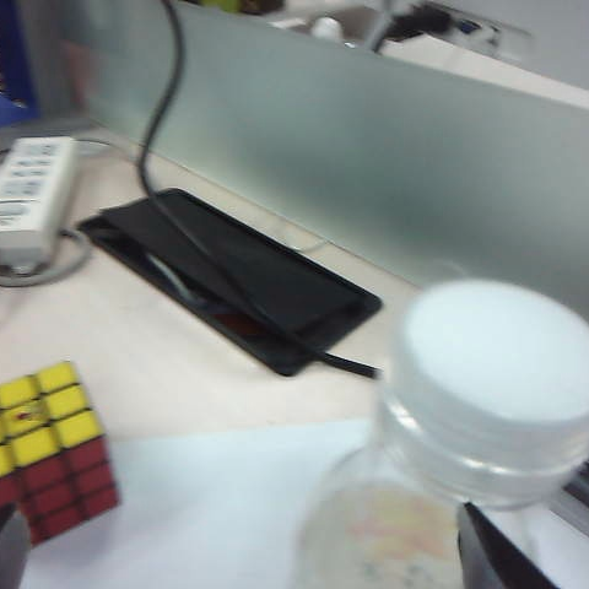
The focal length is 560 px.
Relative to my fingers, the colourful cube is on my left.
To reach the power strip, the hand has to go left.
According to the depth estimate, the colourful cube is 254 mm from the camera.
